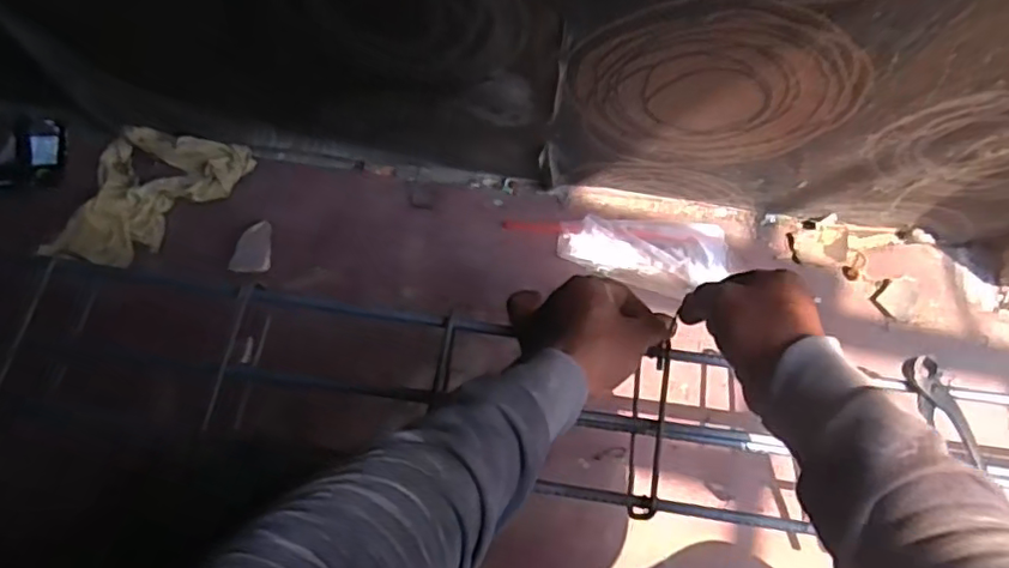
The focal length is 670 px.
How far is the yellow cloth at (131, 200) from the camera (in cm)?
80.1
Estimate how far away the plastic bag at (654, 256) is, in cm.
78.2
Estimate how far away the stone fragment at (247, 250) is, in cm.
78.9
